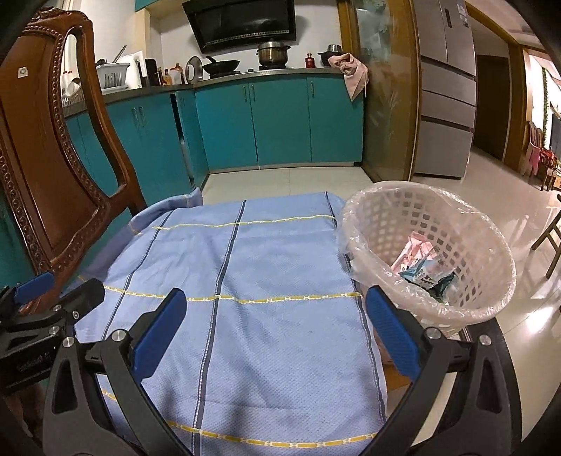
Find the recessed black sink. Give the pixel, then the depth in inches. I can't find the recessed black sink in this picture.
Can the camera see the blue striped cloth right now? yes
